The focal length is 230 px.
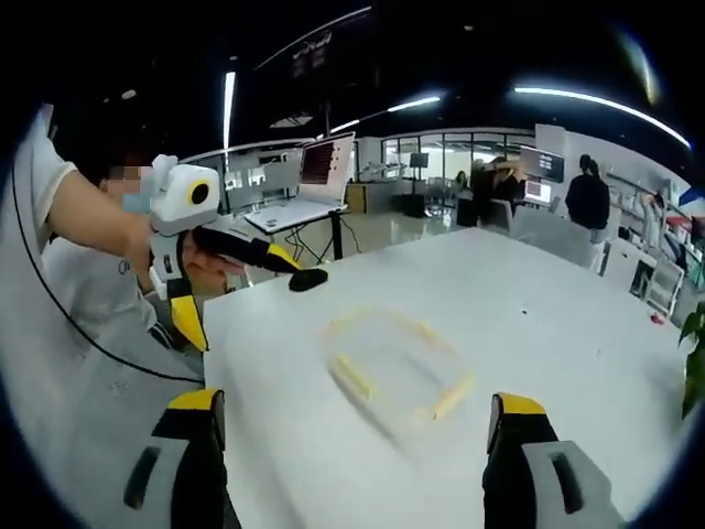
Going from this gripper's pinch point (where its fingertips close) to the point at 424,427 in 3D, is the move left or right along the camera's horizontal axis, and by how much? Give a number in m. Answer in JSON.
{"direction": "right", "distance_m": 0.072}

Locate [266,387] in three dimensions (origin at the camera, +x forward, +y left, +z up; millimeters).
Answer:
(288, 124, -149)

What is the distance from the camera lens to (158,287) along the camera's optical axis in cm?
15.0

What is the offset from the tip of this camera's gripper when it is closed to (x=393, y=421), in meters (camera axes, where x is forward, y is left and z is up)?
(0.110, -0.036, -0.110)

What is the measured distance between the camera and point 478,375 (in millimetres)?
283

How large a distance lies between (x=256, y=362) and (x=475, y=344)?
1.180 ft

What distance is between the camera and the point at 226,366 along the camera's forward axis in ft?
1.053

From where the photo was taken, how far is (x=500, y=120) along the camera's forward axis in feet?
10.247

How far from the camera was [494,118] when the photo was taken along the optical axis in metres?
3.194

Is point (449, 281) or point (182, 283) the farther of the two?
point (449, 281)

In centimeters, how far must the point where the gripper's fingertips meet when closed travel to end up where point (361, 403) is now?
16.8

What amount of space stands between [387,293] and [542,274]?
512 millimetres

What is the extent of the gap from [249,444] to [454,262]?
2.129ft

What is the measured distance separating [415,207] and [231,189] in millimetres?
4366

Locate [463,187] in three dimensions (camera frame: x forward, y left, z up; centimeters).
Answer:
(423.6, -230.5, 199.3)

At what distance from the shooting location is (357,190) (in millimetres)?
4732

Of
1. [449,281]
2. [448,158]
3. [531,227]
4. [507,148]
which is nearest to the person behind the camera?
[449,281]

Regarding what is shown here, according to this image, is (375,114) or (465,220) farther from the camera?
(375,114)

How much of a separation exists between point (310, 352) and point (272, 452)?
6.94 inches

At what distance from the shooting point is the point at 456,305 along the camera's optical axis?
1.461 feet

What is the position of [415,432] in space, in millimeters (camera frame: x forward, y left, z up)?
(220, -71, -173)

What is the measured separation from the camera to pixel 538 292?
46.1 centimetres

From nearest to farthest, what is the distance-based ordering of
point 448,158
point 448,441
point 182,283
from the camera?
point 182,283, point 448,441, point 448,158

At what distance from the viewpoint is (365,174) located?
5.129m

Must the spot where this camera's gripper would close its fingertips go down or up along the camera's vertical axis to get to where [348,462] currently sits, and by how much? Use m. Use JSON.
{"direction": "down", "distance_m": 0.136}

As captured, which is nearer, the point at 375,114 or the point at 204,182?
the point at 204,182

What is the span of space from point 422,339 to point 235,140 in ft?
19.569
